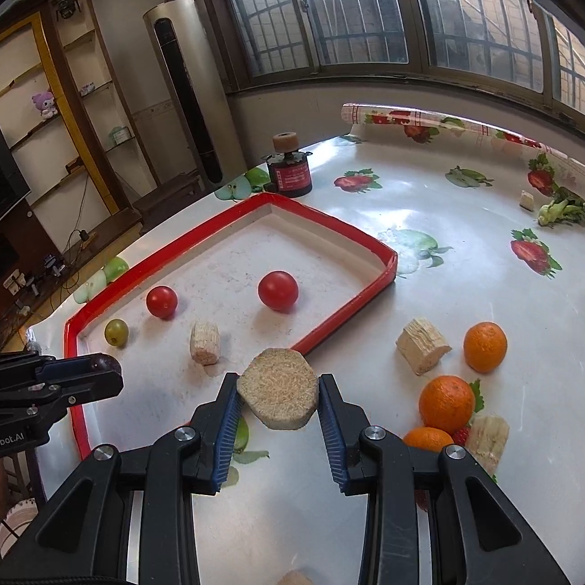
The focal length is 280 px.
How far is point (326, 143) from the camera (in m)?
0.475
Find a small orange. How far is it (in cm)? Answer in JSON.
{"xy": [486, 342], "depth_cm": 14.6}
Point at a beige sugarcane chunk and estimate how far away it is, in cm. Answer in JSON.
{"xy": [421, 344], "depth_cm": 16.3}
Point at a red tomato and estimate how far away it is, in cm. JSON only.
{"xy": [278, 291], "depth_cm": 21.9}
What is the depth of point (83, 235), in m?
1.502
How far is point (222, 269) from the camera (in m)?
0.292
